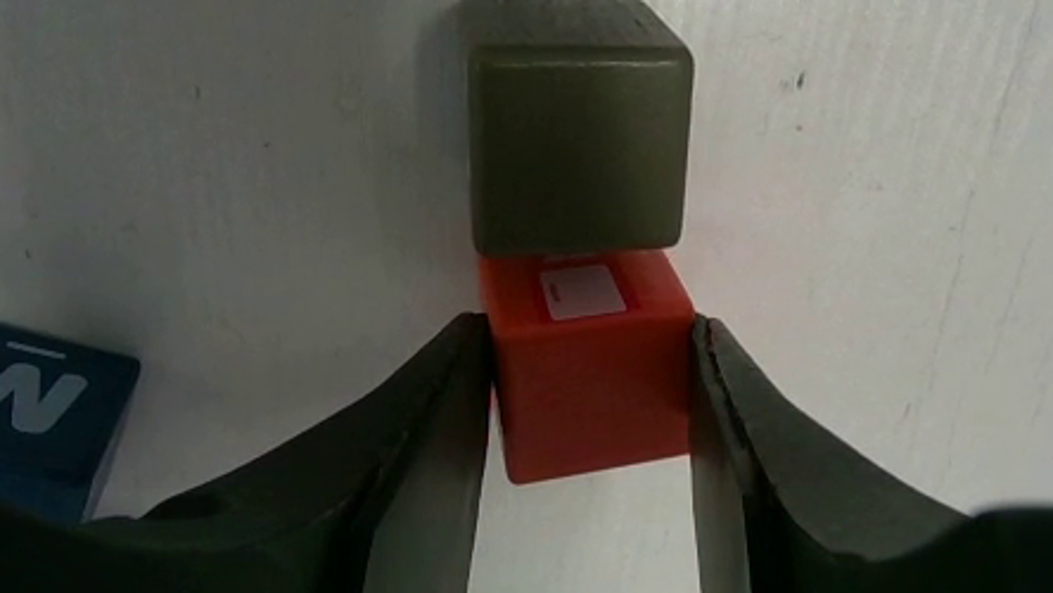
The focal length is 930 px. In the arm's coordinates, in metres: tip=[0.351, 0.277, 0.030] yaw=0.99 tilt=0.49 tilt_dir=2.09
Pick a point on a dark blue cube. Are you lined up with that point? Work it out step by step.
Dark blue cube: pixel (1, 411)
Going straight down, the gripper lands at: (592, 337)
Offset right in the image ≈ -0.086 m
Offset up in the image ≈ 0.000 m
Image right, in the arm's axes = (cos(yaw), sin(yaw)) = (cos(0.99), sin(0.99)) = (0.549, 0.836)
Image up, in the arm's axes = (-sin(yaw), cos(yaw)) = (-0.836, 0.549)
Move = offset right · image right + offset up · image up = -0.086 · (0.549, 0.836) + 0.000 · (-0.836, 0.549) = (-0.047, -0.072) m
New position = tip + move = (0.351, 0.277) + (-0.047, -0.072) = (0.304, 0.205) m
Length of the move = √((-0.047)² + (-0.072)²) = 0.086 m
Lined up (within 0.02 m)? 0.086 ≥ 0.02, so no
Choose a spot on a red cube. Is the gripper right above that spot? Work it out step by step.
Red cube: pixel (591, 328)
Going straight down, the gripper lands at: (592, 337)
Offset right in the image ≈ -0.002 m
Offset up in the image ≈ 0.008 m
Image right, in the arm's axes = (cos(yaw), sin(yaw)) = (cos(0.99), sin(0.99)) = (0.549, 0.836)
Image up, in the arm's axes = (-sin(yaw), cos(yaw)) = (-0.836, 0.549)
Move = offset right · image right + offset up · image up = -0.002 · (0.549, 0.836) + 0.008 · (-0.836, 0.549) = (-0.008, 0.003) m
New position = tip + move = (0.351, 0.277) + (-0.008, 0.003) = (0.343, 0.280) m
Length of the move = √((-0.008)² + 0.003²) = 0.009 m
Lined up (within 0.02 m)? 0.009 < 0.02, so yes
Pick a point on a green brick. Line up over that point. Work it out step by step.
Green brick: pixel (579, 84)
Going straight down, the gripper lands at: (592, 337)
Offset right in the image ≈ -0.004 m
Offset up in the image ≈ 0.046 m
Image right, in the arm's axes = (cos(yaw), sin(yaw)) = (cos(0.99), sin(0.99)) = (0.549, 0.836)
Image up, in the arm's axes = (-sin(yaw), cos(yaw)) = (-0.836, 0.549)
Move = offset right · image right + offset up · image up = -0.004 · (0.549, 0.836) + 0.046 · (-0.836, 0.549) = (-0.041, 0.022) m
New position = tip + move = (0.351, 0.277) + (-0.041, 0.022) = (0.310, 0.299) m
Length of the move = √((-0.041)² + 0.022²) = 0.047 m
Already lined up (within 0.02 m)? 0.047 ≥ 0.02, so no
